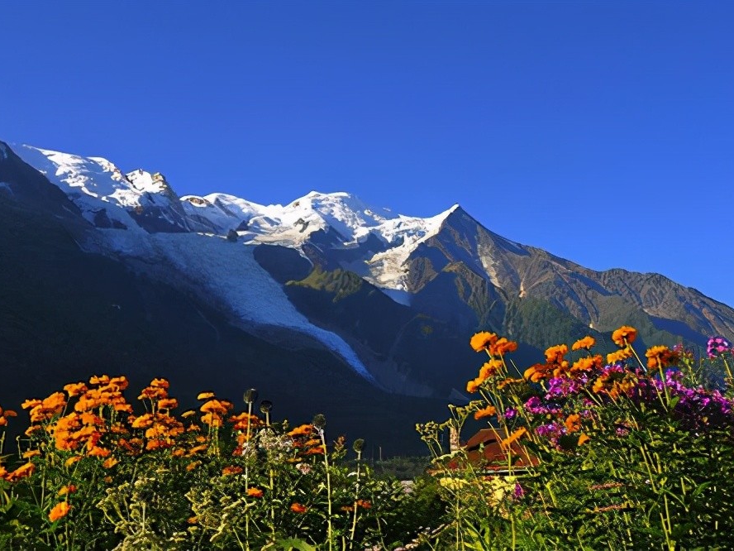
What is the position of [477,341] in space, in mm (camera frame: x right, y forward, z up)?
(753, 3836, -449)

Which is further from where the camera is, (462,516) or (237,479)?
(237,479)

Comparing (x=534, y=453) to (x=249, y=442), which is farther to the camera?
(x=249, y=442)

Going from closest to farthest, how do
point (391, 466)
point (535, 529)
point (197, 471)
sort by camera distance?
point (535, 529) → point (197, 471) → point (391, 466)

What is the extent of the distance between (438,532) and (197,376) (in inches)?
2902

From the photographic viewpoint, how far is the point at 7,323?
61.5m

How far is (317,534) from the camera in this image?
4592mm

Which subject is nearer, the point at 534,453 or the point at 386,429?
the point at 534,453

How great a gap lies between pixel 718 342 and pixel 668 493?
420cm

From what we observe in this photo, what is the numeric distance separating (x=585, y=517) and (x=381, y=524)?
2.72 m

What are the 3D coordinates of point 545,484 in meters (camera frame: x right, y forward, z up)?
(1.07, 3.37, -1.25)

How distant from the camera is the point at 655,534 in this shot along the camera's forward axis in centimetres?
269

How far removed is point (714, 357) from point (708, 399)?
1981mm

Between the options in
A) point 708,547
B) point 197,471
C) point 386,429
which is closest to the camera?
point 708,547

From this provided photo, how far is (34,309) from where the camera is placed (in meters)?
67.2

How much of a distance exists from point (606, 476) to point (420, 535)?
1.25m

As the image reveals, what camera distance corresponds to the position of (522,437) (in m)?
3.46

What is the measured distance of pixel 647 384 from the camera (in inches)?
144

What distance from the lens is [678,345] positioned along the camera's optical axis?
4762 millimetres

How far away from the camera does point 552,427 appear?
398 centimetres

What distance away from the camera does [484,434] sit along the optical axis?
15.7 metres

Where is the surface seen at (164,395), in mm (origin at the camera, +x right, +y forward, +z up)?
(-2290, 6360, -1354)

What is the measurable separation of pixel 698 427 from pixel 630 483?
3.28ft
